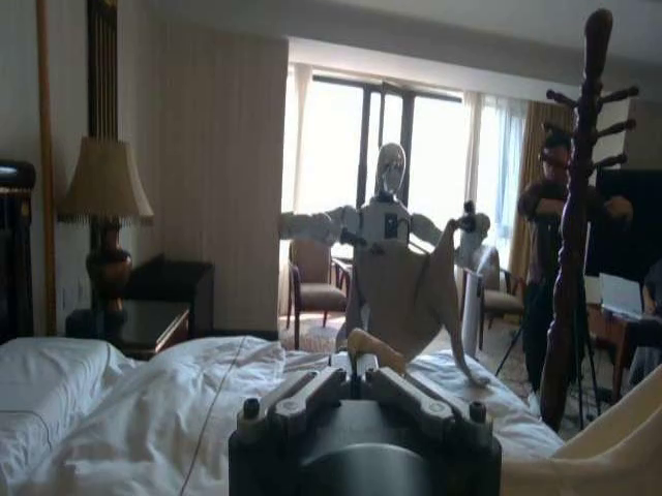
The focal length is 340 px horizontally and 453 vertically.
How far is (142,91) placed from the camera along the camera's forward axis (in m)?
2.676

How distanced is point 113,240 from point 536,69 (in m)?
4.005

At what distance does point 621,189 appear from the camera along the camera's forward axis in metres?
3.654

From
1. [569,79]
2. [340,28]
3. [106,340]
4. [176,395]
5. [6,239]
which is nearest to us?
[176,395]

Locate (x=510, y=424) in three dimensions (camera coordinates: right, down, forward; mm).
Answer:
(630, 472, 1216)

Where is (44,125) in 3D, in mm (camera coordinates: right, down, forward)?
(-1396, -450, 1596)

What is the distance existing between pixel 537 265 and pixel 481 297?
107.3 cm

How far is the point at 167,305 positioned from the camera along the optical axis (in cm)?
212.0

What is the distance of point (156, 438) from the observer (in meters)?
0.879

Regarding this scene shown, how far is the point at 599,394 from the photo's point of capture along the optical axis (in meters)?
2.925

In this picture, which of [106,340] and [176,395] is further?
[106,340]

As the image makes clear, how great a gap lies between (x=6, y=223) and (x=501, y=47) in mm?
3969

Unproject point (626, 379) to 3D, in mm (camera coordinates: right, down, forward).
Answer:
(2954, 989, 3423)

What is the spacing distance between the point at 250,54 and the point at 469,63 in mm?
2187

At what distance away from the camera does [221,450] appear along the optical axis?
888 millimetres

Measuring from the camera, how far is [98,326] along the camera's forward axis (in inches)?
64.03

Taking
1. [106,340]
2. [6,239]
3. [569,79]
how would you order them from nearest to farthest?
[6,239], [106,340], [569,79]

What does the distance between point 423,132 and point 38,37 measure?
4.233 meters

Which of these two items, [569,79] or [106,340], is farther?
[569,79]

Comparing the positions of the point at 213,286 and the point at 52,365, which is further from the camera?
the point at 213,286

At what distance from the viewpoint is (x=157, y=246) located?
308.6cm

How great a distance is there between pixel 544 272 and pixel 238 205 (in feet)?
8.908

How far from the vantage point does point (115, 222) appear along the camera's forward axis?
1.821 meters
